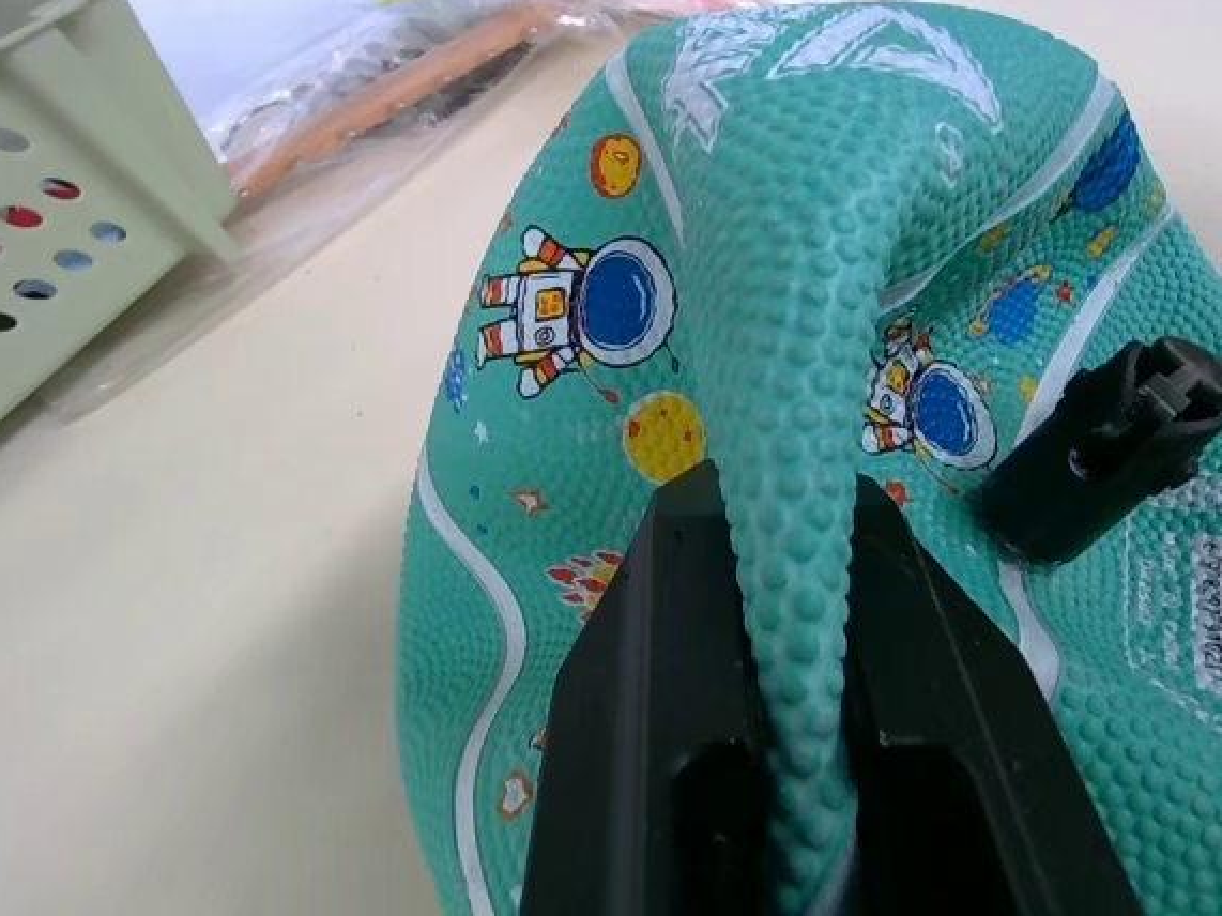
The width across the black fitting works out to 1.8 cm.
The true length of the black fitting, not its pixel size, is 3.8 cm.
